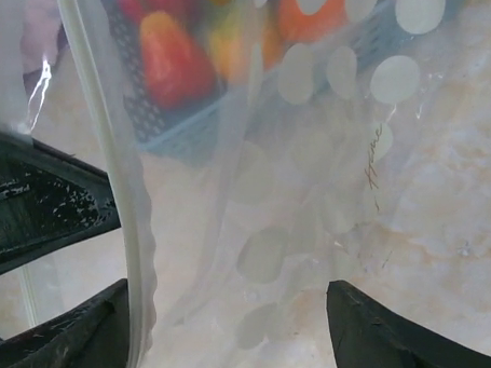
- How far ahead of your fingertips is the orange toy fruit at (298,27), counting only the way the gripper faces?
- 27.6 cm
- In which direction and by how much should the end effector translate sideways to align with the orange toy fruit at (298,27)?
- 5.0 cm right
